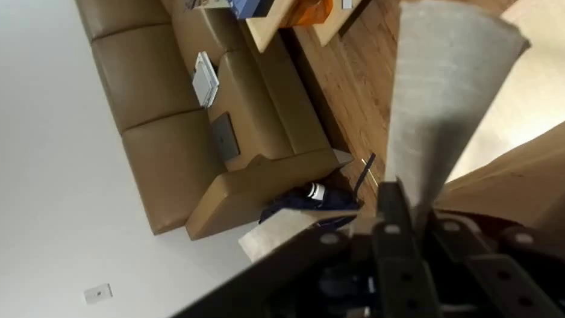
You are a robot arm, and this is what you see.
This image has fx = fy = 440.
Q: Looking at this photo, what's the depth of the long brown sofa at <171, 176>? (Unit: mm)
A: About 2655 mm
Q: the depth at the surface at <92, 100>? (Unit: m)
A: About 2.907 m
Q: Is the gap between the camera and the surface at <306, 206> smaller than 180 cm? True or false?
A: False
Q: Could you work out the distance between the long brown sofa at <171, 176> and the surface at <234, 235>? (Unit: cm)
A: About 54.0 cm
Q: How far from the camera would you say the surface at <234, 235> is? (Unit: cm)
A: About 282.4 cm
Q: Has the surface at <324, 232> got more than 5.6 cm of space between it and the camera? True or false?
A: True
